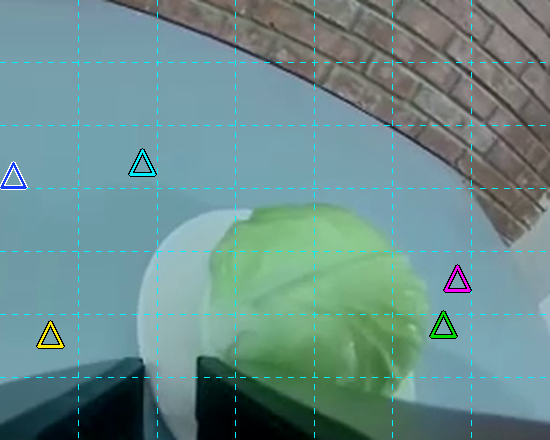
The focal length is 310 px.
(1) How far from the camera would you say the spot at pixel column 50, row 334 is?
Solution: 9.2 centimetres
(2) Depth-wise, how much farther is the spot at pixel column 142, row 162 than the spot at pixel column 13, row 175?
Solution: 6.2 centimetres
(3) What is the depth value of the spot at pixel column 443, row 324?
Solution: 24.3 centimetres
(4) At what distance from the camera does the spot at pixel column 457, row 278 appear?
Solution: 31.2 centimetres
